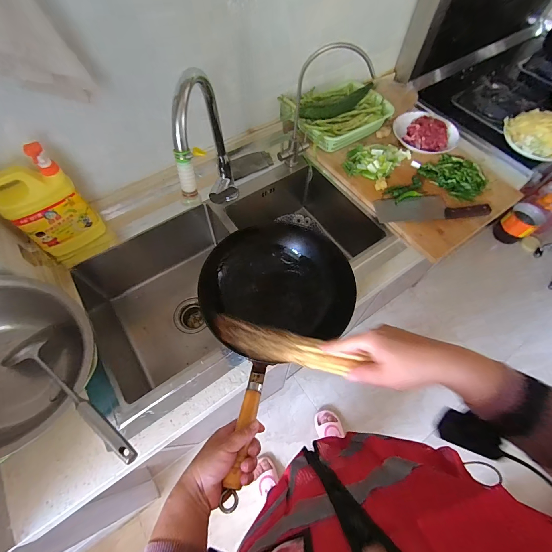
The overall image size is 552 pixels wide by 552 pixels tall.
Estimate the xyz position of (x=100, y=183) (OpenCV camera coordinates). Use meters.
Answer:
(-0.437, -0.229, 0.724)

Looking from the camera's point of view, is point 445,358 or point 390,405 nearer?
point 445,358

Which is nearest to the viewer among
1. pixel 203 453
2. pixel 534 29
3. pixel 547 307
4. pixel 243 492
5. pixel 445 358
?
pixel 445 358

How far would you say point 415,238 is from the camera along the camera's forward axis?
0.748m

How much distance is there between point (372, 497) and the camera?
1.006ft

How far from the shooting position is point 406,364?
0.324 m

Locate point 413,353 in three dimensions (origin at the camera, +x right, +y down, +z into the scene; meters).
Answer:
(0.155, 0.087, 0.327)

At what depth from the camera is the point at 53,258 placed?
28.05 inches

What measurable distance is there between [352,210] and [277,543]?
0.743 metres

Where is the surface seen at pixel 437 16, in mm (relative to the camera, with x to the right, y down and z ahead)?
(484, -781, 874)

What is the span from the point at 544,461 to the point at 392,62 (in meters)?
1.173

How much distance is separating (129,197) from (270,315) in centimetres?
50.0

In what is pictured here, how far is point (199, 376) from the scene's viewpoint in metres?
0.598

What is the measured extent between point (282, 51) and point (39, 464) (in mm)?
1052

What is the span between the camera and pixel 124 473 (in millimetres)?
527

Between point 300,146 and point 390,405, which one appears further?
point 390,405

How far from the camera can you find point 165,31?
0.631 metres

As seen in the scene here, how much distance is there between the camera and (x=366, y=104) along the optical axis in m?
0.890

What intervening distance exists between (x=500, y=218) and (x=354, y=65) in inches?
49.44

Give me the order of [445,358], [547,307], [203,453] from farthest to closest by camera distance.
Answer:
1. [547,307]
2. [203,453]
3. [445,358]

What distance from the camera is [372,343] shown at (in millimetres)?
349

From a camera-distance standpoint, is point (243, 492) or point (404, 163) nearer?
point (404, 163)

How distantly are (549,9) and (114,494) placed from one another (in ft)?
8.192
